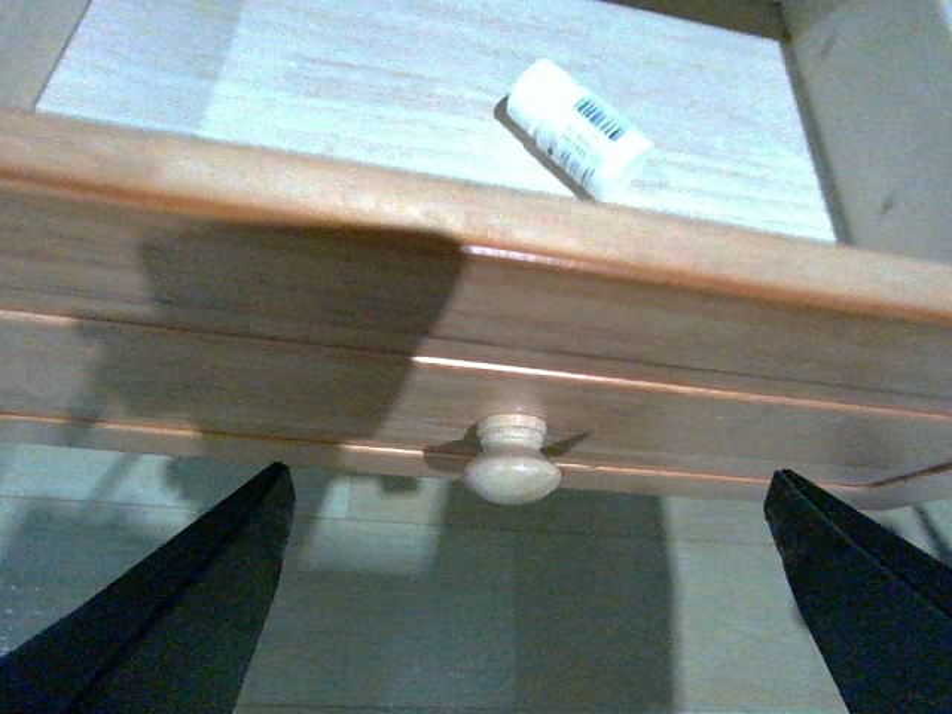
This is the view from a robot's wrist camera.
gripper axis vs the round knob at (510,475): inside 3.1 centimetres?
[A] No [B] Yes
[B] Yes
